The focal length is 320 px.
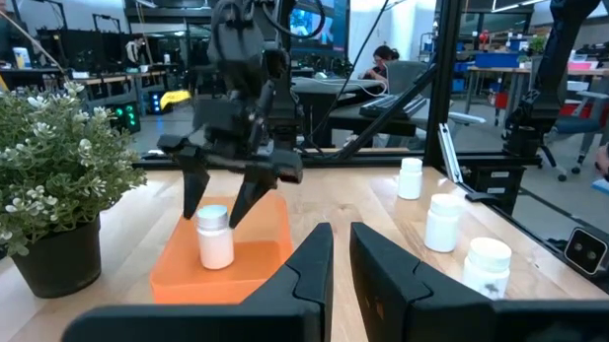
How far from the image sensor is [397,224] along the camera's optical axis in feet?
1.658

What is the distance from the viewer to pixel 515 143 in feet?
2.593

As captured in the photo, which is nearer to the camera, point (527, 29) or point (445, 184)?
point (445, 184)

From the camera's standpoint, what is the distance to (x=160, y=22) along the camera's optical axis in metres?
4.908

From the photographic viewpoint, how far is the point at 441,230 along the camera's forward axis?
41.7cm

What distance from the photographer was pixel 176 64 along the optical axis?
509.5 centimetres

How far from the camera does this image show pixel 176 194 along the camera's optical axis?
0.617 meters

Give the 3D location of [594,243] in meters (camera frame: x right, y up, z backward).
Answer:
(0.342, -0.086, -0.366)

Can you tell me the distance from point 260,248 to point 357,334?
0.601 ft

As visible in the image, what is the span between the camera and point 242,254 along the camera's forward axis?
42.4cm

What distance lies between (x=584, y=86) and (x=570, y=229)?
2.129m

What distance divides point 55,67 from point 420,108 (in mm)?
4563

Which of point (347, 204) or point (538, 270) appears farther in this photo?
point (347, 204)

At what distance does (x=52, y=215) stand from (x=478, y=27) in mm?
5277

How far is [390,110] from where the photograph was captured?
736 mm

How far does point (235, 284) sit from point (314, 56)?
1.376 meters

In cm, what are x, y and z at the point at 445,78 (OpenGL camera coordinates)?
(31.5, 20.7, -70.9)

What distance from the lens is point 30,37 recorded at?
350.4 cm

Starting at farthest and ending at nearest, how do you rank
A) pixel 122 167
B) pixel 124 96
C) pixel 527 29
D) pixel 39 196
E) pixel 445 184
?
pixel 124 96 → pixel 527 29 → pixel 445 184 → pixel 122 167 → pixel 39 196

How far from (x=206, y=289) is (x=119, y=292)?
14.6cm

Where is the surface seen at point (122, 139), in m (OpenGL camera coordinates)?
(-0.202, 0.035, -0.356)

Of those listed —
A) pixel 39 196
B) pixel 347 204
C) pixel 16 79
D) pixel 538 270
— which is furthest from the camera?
pixel 16 79

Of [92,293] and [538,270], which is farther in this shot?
[538,270]
